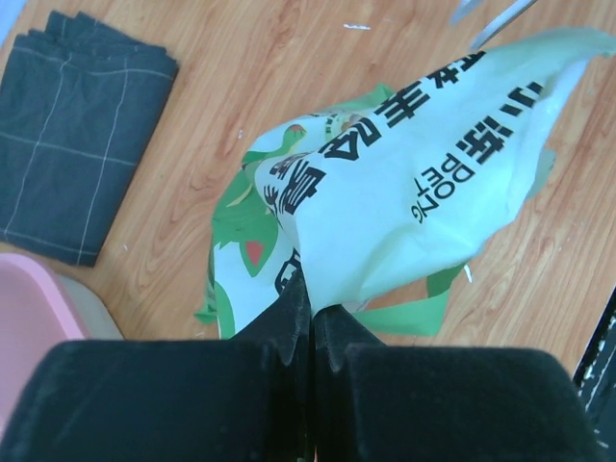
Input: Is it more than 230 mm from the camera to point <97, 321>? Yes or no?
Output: Yes
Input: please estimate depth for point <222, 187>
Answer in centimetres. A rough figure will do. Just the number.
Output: 37
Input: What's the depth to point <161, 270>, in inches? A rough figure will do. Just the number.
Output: 15
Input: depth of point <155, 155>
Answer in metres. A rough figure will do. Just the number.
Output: 0.39
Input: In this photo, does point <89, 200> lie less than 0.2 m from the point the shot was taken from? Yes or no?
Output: No
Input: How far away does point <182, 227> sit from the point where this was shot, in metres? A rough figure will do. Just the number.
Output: 0.37
